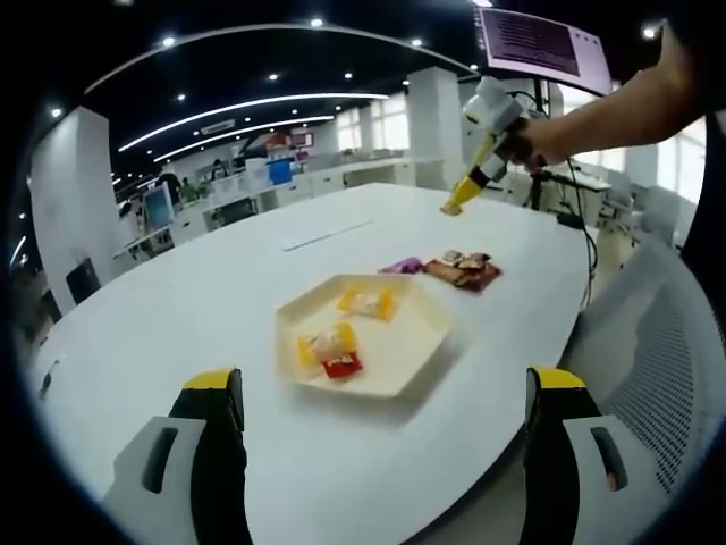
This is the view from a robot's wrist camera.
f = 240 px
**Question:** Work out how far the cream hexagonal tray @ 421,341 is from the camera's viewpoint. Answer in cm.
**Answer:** Roughly 27.1 centimetres.

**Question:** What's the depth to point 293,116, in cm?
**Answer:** 528.3 centimetres from the camera.

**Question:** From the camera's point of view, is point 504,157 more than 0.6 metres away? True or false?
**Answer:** False.

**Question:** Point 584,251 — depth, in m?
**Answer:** 0.425 metres from the camera.

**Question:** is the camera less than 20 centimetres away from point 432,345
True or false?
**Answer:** False.

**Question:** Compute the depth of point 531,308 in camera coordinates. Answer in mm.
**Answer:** It's about 298 millimetres away.

